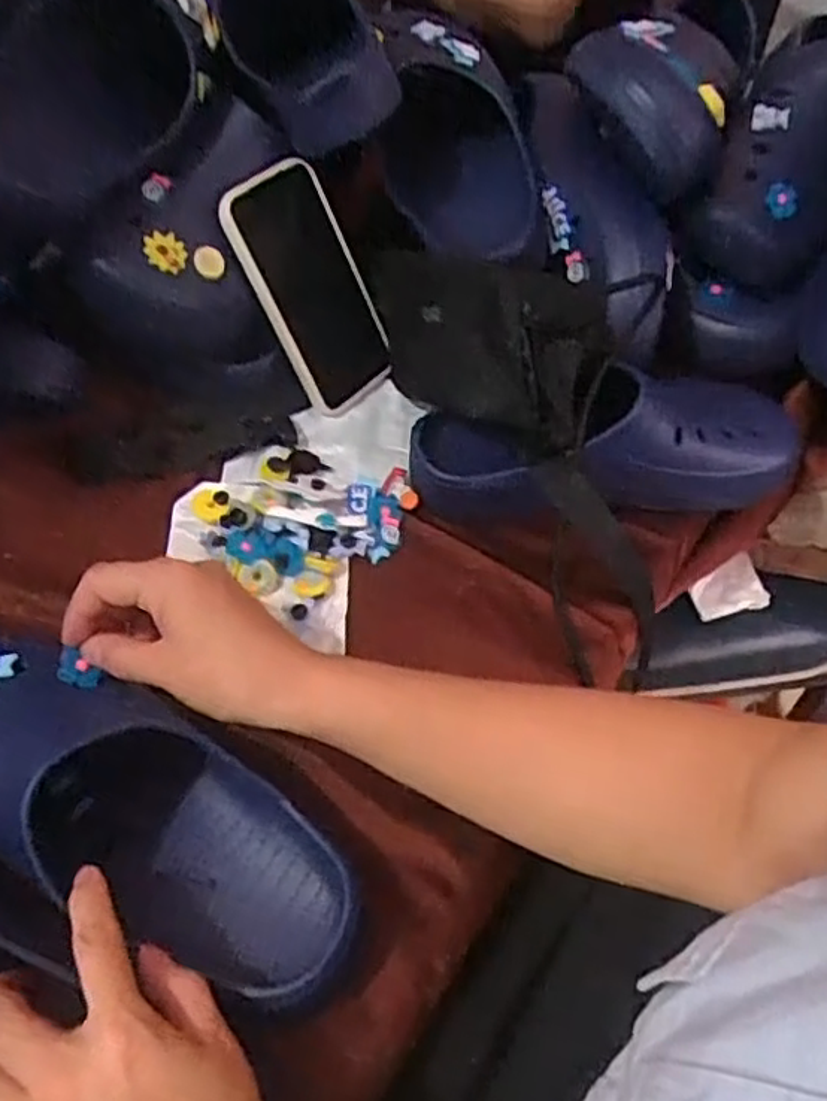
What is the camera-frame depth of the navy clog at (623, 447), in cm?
58.8
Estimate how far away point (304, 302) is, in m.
0.624
